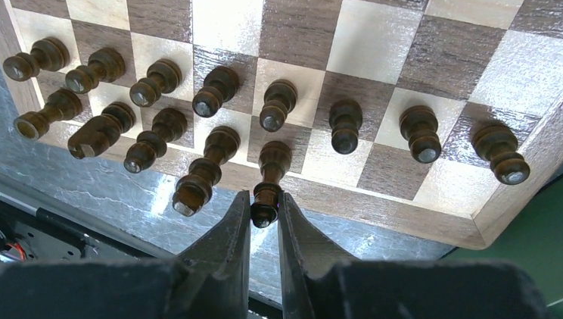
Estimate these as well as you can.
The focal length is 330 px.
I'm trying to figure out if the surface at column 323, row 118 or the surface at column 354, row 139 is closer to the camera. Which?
The surface at column 354, row 139.
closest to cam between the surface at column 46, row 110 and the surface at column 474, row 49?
The surface at column 474, row 49.
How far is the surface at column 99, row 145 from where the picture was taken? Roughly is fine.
6 in.
